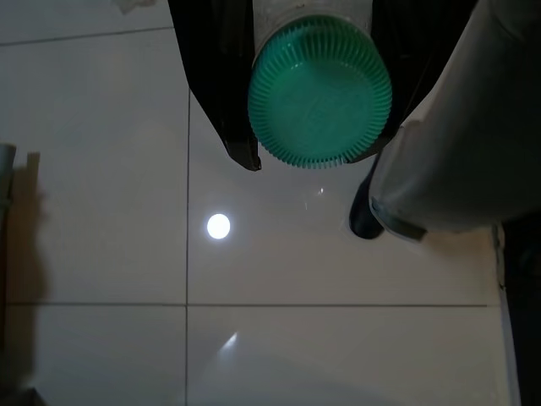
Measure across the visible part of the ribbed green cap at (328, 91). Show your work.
Physical span ~ 3.0 cm
Endpoints: (248, 91), (391, 91)
Apparent span = 391 - 248 = 143 px
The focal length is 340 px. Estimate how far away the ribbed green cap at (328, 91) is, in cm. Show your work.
Distance from the camera = focal length * physical span / apparent span = 340 * 3.0 / 143 = 7.1 cm
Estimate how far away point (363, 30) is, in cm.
6.8
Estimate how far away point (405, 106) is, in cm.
7.8
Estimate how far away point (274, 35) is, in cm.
6.6
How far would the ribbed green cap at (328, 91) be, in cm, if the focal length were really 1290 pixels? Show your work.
Distance from the camera = focal length * physical span / apparent span = 1290 * 3.0 / 143 = 27.1 cm
